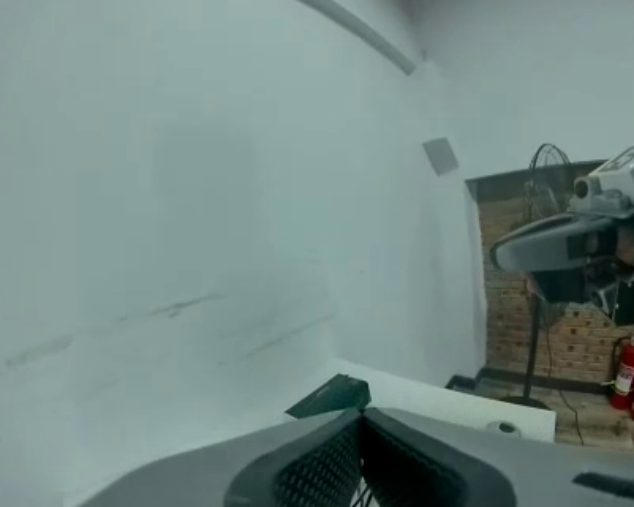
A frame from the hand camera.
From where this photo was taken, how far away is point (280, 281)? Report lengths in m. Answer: about 0.624 m
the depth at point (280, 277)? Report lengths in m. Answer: about 0.625 m
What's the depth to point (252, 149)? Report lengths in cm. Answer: about 60.6 cm
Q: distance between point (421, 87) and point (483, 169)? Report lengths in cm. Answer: about 64.0 cm
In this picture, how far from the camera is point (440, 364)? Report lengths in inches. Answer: about 48.2 in
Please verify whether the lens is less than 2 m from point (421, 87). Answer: yes
